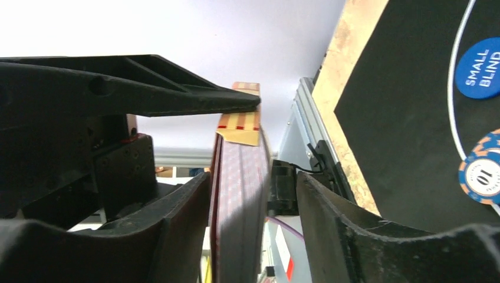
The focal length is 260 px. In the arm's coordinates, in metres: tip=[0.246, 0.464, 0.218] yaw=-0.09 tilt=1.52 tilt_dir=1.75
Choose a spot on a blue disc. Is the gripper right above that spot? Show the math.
Blue disc: at (476, 76)
Spot straight below the gripper: (251, 190)
Error right in the picture ≈ 0.016 m
Error up in the picture ≈ 0.105 m
Picture right, in the arm's axes = (cos(yaw), sin(yaw)) = (cos(-0.09), sin(-0.09)) = (0.996, -0.090)
Picture up, in the arm's axes = (-sin(yaw), cos(yaw)) = (0.090, 0.996)
Move = error right × picture right + error up × picture up = 0.016 × (0.996, -0.090) + 0.105 × (0.090, 0.996) = (0.025, 0.103) m
Target = tip + move = (0.246, 0.464) + (0.025, 0.103) = (0.271, 0.567) m
Distance to move = √(0.025² + 0.103²) = 0.106 m
Lined up (within 0.02 m)? 0.106 ≥ 0.02, so no
